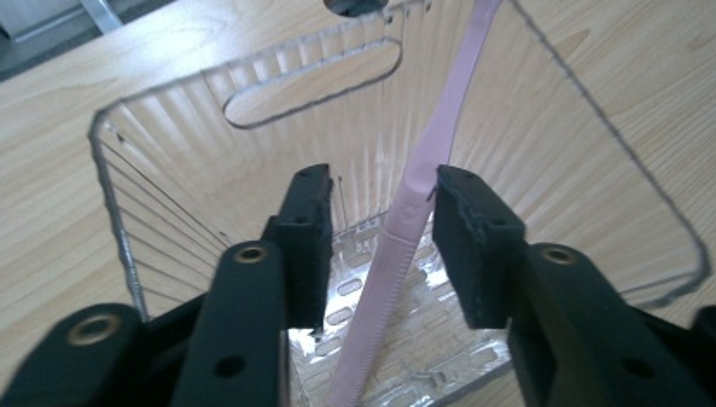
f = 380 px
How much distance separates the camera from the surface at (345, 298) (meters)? About 0.18 meters from the camera.
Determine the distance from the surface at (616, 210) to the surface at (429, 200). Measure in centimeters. About 15 centimeters, straight-line.
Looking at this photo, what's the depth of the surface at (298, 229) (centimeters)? It's roughly 8 centimeters from the lens.
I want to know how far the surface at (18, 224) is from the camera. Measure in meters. About 0.20 meters from the camera.
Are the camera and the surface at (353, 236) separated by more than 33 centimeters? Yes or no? No
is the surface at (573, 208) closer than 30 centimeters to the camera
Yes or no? Yes
